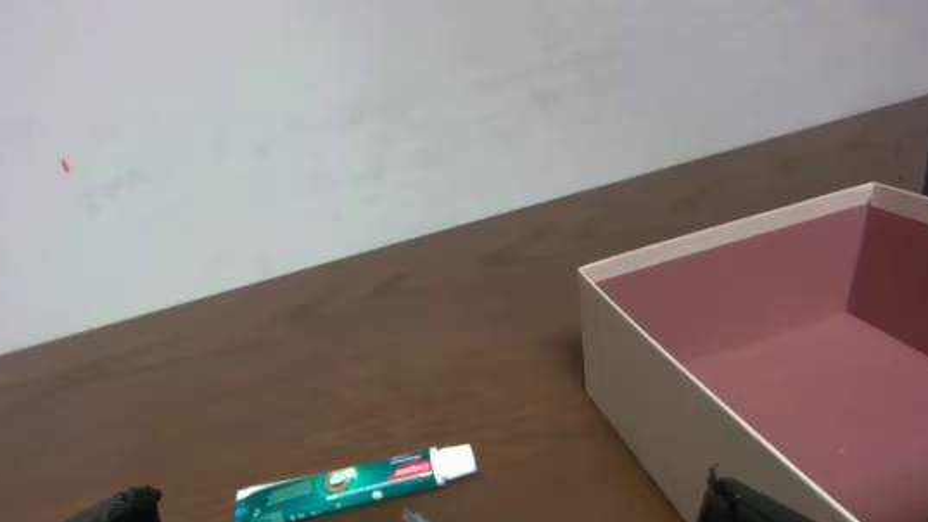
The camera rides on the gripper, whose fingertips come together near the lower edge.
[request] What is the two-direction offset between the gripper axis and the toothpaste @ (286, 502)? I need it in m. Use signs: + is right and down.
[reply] (-0.076, 0.167)
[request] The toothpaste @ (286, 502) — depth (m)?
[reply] 0.321
